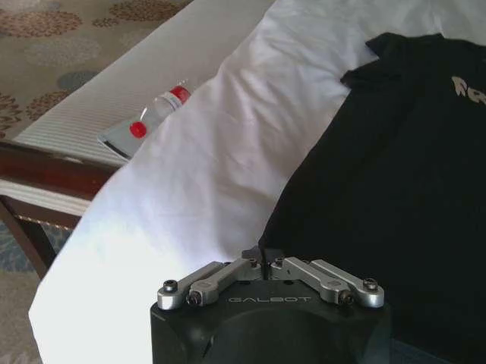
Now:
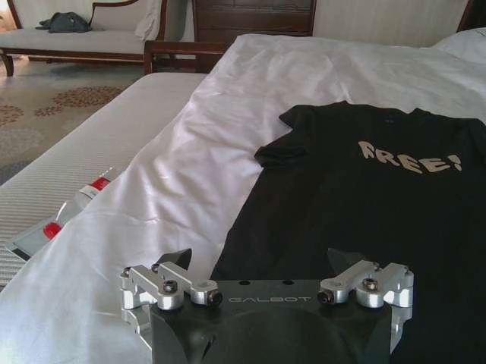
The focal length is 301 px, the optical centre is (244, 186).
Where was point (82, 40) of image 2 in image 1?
out of view
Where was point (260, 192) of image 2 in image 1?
[348, 112]
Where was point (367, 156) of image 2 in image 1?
[458, 93]
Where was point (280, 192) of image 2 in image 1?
[369, 114]
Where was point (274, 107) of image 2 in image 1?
[359, 33]
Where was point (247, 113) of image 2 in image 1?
[331, 36]
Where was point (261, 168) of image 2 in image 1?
[348, 90]
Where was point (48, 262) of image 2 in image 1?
[165, 142]
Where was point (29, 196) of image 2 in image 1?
[109, 97]
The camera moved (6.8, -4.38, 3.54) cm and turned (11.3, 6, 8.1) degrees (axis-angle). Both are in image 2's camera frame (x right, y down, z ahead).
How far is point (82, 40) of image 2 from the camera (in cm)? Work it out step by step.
In image 1: out of view, so can't triangulate
Depth ≈ 276.9 cm
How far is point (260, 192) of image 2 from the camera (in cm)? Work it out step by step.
In image 1: (348, 112)
Lens distortion: small
Without the rotation = (348, 112) rotated by (-11.3, -6, -8.1) degrees = (305, 163)
Disparity in x = 305 − 260 = 45 px
Pixels from centre = 305 − 244 = 61 px
Depth = (focal length × move right − pixels from centre × move ahead) / disparity = (301 × 6.8 − 61 × 3.54) / 45 = (2046.8 − 215.94) / 45 = 1830.86 / 45 = 40.7 cm
